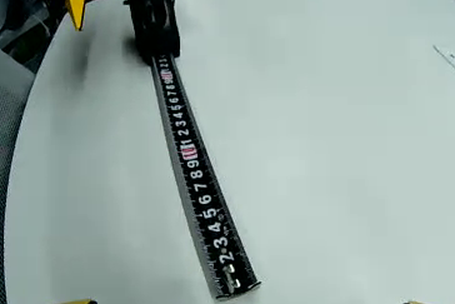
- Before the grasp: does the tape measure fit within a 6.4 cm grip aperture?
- yes
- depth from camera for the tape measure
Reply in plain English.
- 14.7 cm from the camera.
